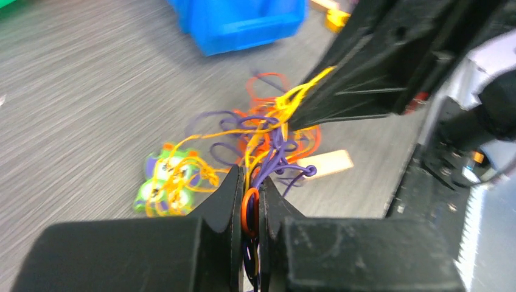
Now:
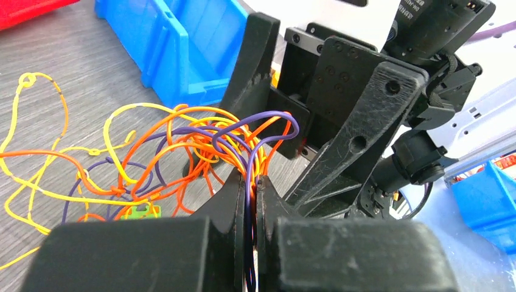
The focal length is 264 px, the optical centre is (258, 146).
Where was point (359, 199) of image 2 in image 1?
[422, 157]
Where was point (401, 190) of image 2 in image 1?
[483, 148]
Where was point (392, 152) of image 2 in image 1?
[477, 102]
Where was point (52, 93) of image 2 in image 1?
[95, 42]
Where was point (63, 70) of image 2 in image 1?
[106, 20]
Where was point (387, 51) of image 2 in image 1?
out of view
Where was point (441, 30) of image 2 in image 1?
out of view
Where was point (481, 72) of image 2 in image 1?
out of view
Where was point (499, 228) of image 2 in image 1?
out of view
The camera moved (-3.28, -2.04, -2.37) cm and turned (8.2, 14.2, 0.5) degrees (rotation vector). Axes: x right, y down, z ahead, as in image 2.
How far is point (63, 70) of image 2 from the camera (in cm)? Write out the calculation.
In image 1: (106, 20)
Lens distortion: small
Without the rotation = (106, 20) rotated by (-8.2, -14.2, -0.5) degrees = (15, 46)
Shift in x = 15 - 63 = -48 px
Pixels from centre = 15 - 258 = -243 px
Depth = (focal length * move right - pixels from centre * move ahead) / shift = (264 * (-3.28) - (-243) * (-2.37)) / (-48) = (-865.92 - 575.91) / (-48) = -1441.83 / (-48) = 30.0 cm
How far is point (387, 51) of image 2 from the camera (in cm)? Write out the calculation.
In image 1: out of view, so can't triangulate
Depth by eye ~ 19.4 cm
